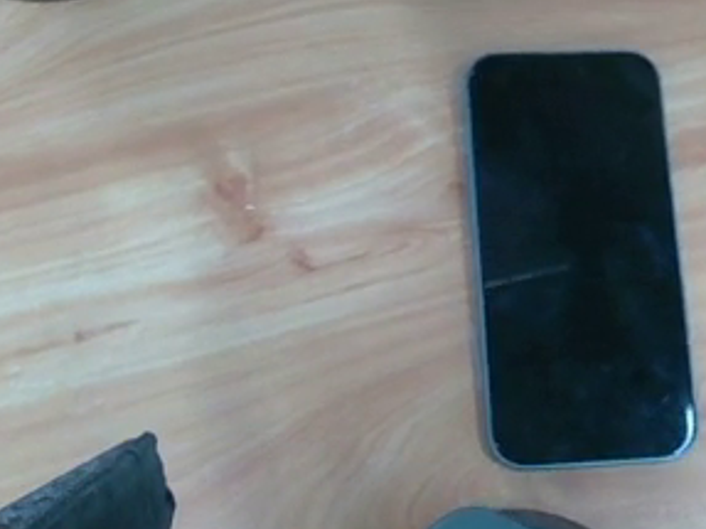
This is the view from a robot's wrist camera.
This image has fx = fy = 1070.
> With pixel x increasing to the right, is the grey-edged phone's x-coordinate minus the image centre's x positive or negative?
positive
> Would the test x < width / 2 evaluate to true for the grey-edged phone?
no
